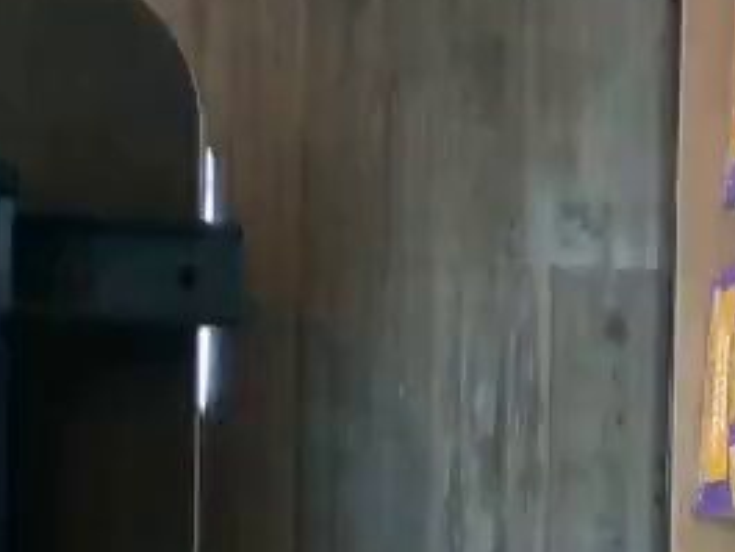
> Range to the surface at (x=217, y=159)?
Approx. 106.2 centimetres
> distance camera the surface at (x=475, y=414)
Approx. 103.6 centimetres
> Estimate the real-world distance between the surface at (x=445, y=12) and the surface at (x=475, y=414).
Approx. 25.6 centimetres
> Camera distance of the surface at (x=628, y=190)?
Approx. 106.4 centimetres
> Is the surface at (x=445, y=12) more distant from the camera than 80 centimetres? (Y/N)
Y
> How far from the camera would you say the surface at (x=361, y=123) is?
Approx. 106.9 centimetres
